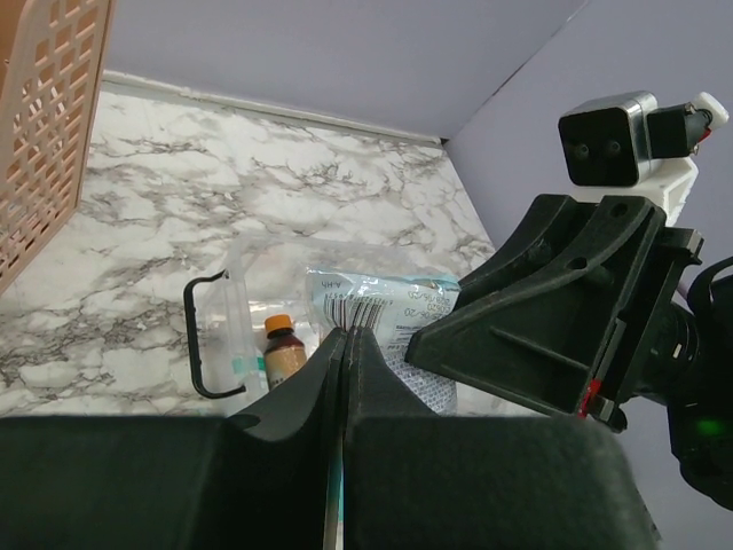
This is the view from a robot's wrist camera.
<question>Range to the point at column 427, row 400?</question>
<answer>Approximately 6.8 inches</answer>
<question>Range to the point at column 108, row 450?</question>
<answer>Approximately 1.3 inches</answer>
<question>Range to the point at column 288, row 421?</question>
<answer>Approximately 2.9 inches</answer>
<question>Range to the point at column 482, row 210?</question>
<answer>Approximately 36.8 inches</answer>
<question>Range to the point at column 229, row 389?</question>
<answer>Approximately 16.7 inches</answer>
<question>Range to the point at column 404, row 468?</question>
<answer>Approximately 1.2 inches</answer>
